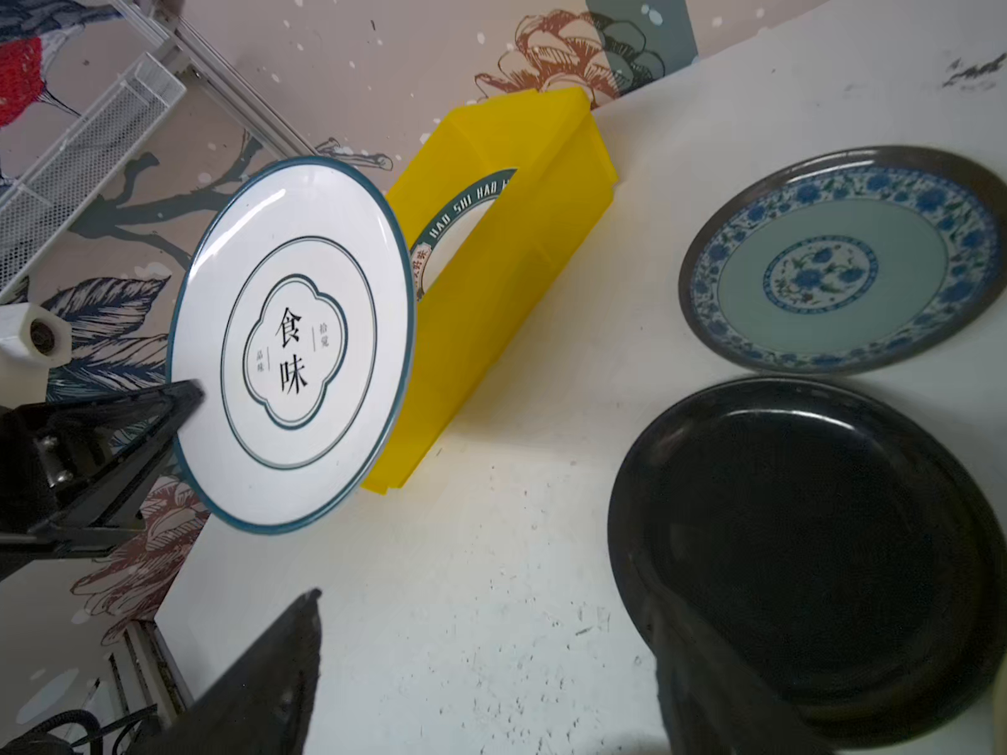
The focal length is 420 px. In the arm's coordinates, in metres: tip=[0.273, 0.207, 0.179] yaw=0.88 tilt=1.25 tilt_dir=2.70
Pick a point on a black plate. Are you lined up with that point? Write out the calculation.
Black plate: pixel (814, 543)
Where the gripper would land, going straight down: (703, 691)
Offset right in the image ≈ 0.066 m
Offset up in the image ≈ 0.048 m
Image right, in the arm's axes = (cos(yaw), sin(yaw)) = (cos(0.88), sin(0.88)) = (0.637, 0.771)
Image up, in the arm's axes = (-sin(yaw), cos(yaw)) = (-0.771, 0.637)
Move = offset right · image right + offset up · image up = 0.066 · (0.637, 0.771) + 0.048 · (-0.771, 0.637) = (0.005, 0.081) m
Goal = tip + move = (0.273, 0.207) + (0.005, 0.081) = (0.278, 0.288) m
Length of the move = √(0.005² + 0.081²) = 0.081 m
Lined up (within 0.02 m)? 0.081 ≥ 0.02, so no
